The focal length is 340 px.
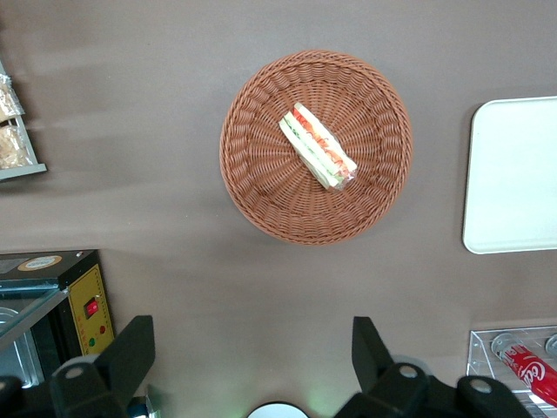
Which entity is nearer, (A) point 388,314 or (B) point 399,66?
(B) point 399,66

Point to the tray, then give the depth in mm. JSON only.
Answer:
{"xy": [513, 173], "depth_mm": 579}

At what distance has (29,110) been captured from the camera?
0.551 meters

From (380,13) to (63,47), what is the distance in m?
0.498

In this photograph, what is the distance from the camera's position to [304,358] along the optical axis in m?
0.678

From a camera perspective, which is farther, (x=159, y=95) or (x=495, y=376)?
(x=495, y=376)

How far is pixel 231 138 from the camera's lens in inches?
20.31

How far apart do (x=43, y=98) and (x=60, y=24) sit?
11.8cm

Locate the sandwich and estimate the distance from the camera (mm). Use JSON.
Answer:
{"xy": [318, 145], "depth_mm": 476}

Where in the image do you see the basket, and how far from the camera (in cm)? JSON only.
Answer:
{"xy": [260, 187], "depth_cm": 57.2}

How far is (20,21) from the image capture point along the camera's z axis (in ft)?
1.698

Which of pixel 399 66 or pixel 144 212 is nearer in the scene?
pixel 399 66

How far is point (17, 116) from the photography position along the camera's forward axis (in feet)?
1.723

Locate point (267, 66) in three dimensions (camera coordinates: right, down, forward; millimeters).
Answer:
(-19, -211, 483)

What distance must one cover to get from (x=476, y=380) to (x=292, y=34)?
0.539 m

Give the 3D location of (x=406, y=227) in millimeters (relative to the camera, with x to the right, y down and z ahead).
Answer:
(227, 25, 607)

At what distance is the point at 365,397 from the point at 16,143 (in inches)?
25.44

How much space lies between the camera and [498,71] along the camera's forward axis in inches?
21.19

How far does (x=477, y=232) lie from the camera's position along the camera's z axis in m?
0.605

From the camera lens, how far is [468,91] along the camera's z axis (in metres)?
0.546
